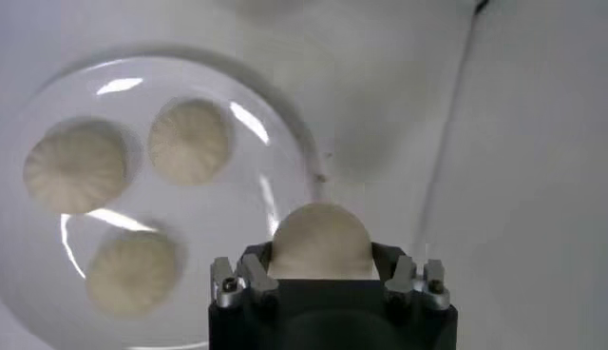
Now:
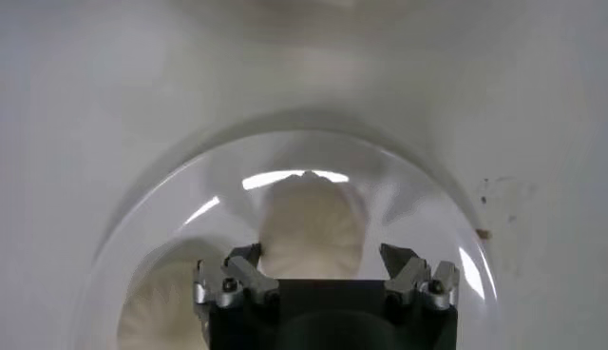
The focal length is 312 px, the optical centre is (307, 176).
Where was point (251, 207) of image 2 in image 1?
[139, 123]
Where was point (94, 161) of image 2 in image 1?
[33, 51]
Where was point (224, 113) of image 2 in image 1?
[143, 57]
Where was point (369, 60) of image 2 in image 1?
[254, 61]
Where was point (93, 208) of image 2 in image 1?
[21, 84]
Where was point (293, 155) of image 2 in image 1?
[177, 100]
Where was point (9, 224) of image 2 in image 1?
out of view
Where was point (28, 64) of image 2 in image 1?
out of view
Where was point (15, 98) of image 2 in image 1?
out of view
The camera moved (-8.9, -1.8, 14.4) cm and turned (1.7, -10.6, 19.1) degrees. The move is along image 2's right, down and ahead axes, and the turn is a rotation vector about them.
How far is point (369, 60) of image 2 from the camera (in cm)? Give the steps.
Match in image 1: (254, 61)
Lens distortion: small
With the camera's turn undone = (254, 61) rotated by (-1.7, 10.6, -19.1) degrees = (280, 87)
Parallax in x = 280 - 369 = -89 px
Pixels from centre = 280 - 307 = -27 px
Depth = (focal length * move right - pixels from centre * move ahead) / parallax = (312 * (-8.9) - (-27) * 14.4) / (-89) = (-2776.8 - (-388.8)) / (-89) = -2388 / (-89) = 26.8 cm
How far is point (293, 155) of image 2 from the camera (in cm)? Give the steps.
Match in image 1: (177, 100)
Lens distortion: small
With the camera's turn undone = (177, 100) rotated by (-1.7, 10.6, -19.1) degrees = (225, 148)
Parallax in x = 225 - 293 = -68 px
Pixels from centre = 225 - 307 = -82 px
Depth = (focal length * move right - pixels from centre * move ahead) / parallax = (312 * (-8.9) - (-82) * 14.4) / (-68) = (-2776.8 - (-1180.8)) / (-68) = -1596 / (-68) = 23.5 cm
